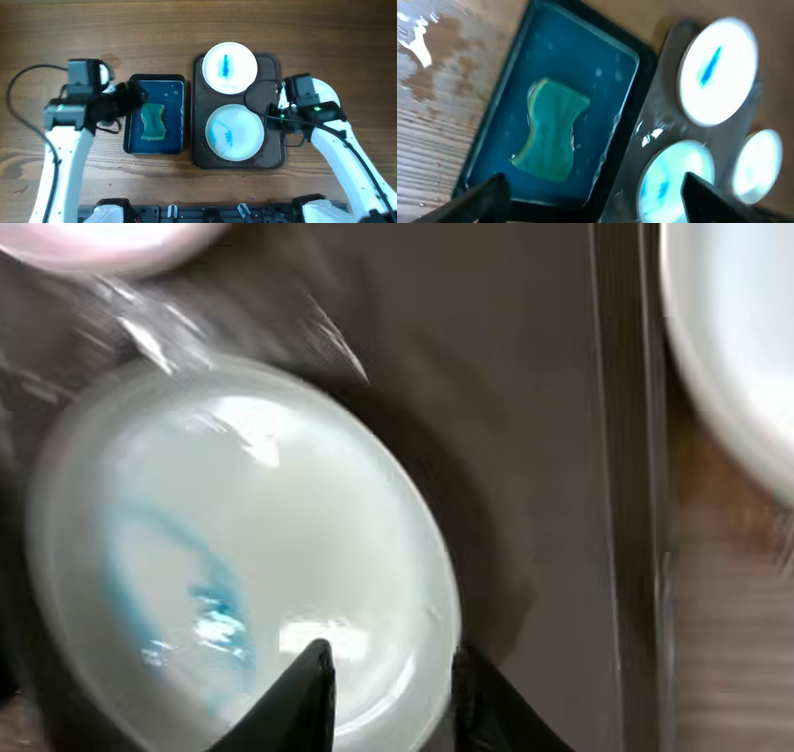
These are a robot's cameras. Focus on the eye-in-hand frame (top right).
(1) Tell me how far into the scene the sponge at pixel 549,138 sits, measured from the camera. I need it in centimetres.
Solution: 25.2cm
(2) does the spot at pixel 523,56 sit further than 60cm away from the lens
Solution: No
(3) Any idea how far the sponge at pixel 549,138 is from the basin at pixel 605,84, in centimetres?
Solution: 11.4cm
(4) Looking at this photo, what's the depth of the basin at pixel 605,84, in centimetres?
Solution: 30.0cm
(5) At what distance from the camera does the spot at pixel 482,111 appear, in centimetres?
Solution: 23.8cm
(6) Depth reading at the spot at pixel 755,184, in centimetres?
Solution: 52.4cm
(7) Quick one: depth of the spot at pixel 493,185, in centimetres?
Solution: 8.4cm
